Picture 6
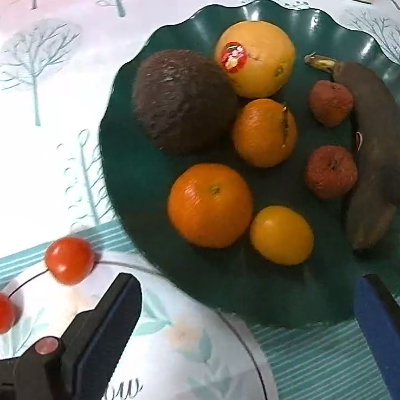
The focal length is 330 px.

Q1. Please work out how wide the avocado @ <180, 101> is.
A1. 5.4 cm

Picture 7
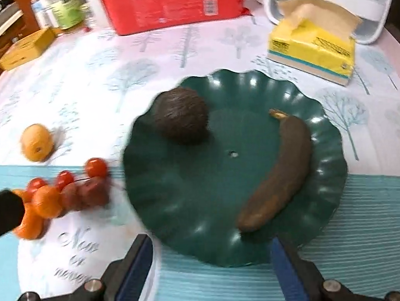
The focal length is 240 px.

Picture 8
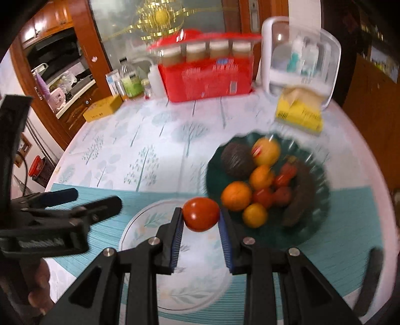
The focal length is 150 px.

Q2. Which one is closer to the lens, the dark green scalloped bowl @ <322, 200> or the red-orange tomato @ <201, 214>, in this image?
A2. the red-orange tomato

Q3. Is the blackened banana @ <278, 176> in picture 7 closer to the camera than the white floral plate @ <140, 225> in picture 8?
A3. yes

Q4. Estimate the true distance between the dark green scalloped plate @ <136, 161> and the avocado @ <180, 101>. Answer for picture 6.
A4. 4.5 cm

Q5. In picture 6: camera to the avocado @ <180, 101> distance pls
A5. 16.4 cm

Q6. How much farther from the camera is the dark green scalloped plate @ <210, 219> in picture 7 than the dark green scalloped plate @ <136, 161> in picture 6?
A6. 3.4 cm

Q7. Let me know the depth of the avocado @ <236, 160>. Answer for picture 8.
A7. 23.6 cm

